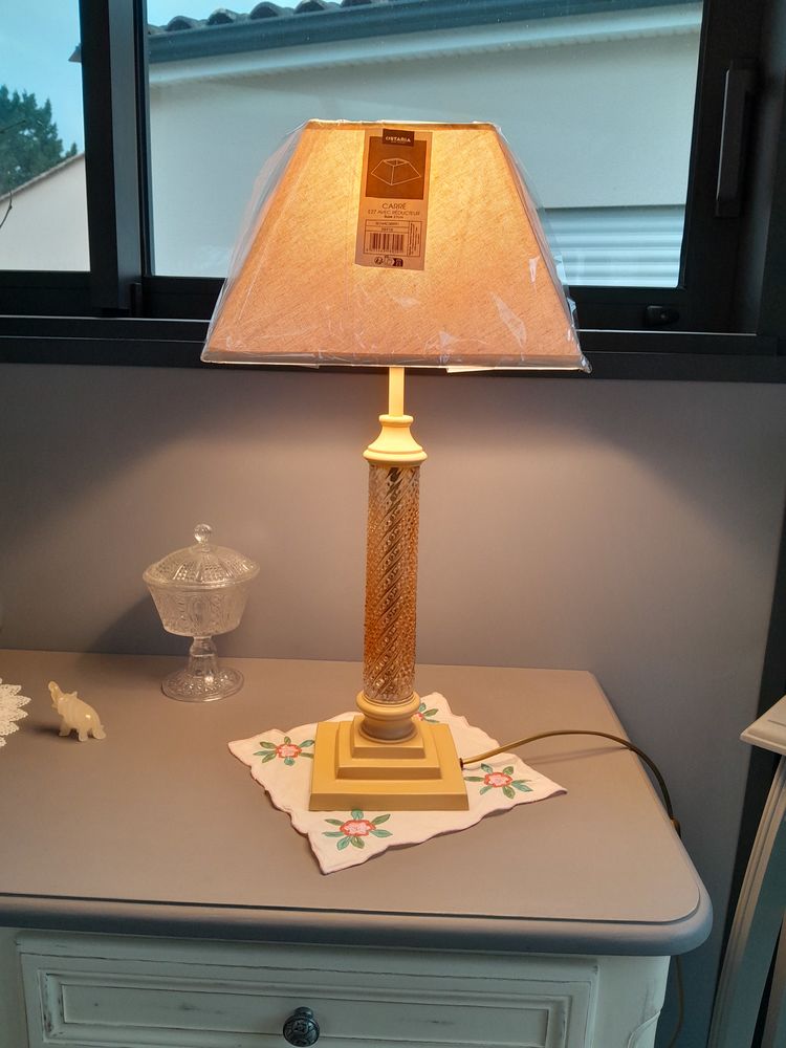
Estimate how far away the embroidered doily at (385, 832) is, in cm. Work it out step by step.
Edge pixels: (230, 743), (564, 792)
Real span ≈ 34.0 cm
Apparent span = sqrt((564 - 230)^2 + (792 - 743)^2) = 338 px
Focal length ≈ 790 px
Distance from the camera = focal length * real span / apparent span = 790 * 34.0 / 338 = 79.5 cm
